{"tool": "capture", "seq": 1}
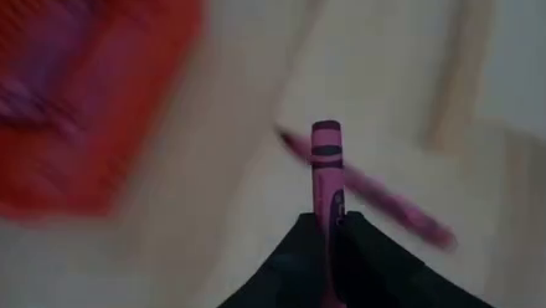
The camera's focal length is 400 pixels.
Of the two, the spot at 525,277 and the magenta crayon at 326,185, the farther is the spot at 525,277.
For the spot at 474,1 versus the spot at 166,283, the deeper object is the spot at 474,1.
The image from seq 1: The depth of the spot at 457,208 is 18 cm.
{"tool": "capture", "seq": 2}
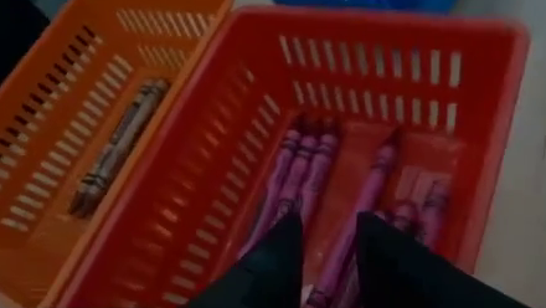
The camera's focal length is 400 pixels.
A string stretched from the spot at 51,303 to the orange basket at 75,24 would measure 16 cm.
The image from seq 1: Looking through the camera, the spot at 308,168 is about 19 cm away.
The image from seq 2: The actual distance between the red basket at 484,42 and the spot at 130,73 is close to 20 cm.
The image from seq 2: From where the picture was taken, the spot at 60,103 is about 22 cm away.
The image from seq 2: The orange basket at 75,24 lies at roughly 23 cm from the camera.
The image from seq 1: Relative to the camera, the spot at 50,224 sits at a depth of 18 cm.
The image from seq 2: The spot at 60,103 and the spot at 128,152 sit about 5 cm from each other.
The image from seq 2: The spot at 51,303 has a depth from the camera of 12 cm.
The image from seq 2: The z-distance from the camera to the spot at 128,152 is 22 cm.
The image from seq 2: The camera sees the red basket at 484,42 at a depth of 12 cm.
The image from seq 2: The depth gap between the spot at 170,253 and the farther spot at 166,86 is 9 cm.
